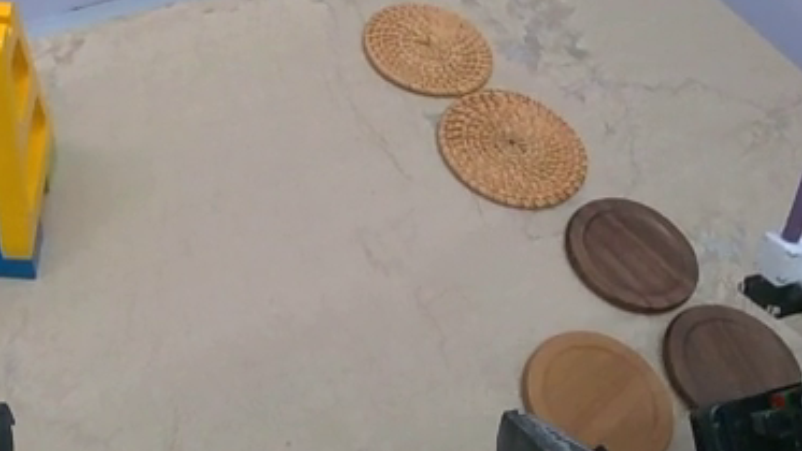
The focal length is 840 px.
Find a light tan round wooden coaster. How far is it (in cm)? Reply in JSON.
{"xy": [583, 383], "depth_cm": 49.2}
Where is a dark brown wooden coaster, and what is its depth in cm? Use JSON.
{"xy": [626, 252], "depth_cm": 54.8}
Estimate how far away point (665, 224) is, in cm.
56.8
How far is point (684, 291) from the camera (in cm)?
53.8
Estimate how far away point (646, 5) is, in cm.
71.5
